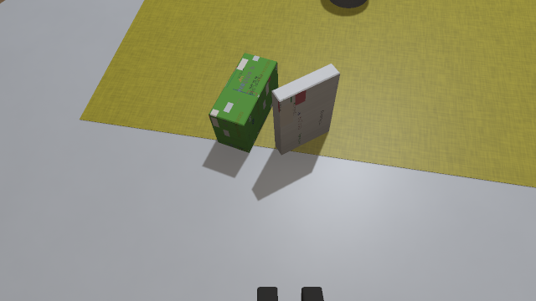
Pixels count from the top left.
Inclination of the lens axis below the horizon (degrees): 61
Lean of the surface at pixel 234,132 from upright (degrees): 0
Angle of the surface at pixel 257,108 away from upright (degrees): 1
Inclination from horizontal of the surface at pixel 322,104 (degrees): 90
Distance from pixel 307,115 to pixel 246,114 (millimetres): 49
